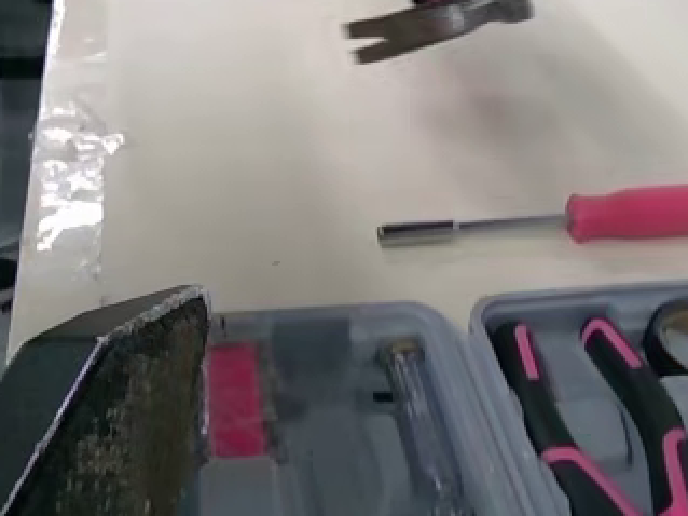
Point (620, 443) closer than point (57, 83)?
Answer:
yep
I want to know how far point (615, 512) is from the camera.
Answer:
23.6 cm
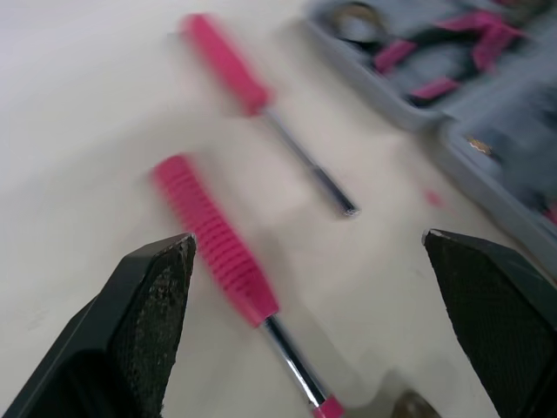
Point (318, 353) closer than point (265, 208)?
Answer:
yep
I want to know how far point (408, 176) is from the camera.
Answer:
18.7 cm
